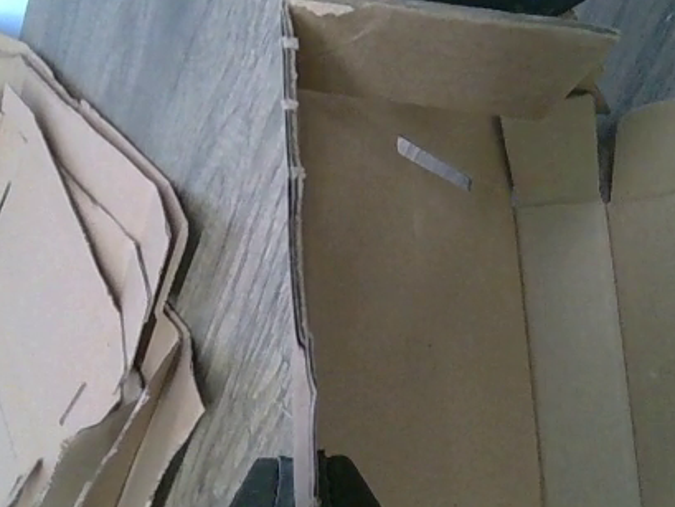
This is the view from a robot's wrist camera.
the surface at (423,194)/the surface at (83,350) farther from lens = The surface at (83,350).
the surface at (243,388) z-depth = 32.1 cm.
depth at the surface at (408,123) = 14.7 cm.
lens-to-surface at (18,222) distance = 48.8 cm.
d(the surface at (208,235), the surface at (243,388)) = 8.5 cm.
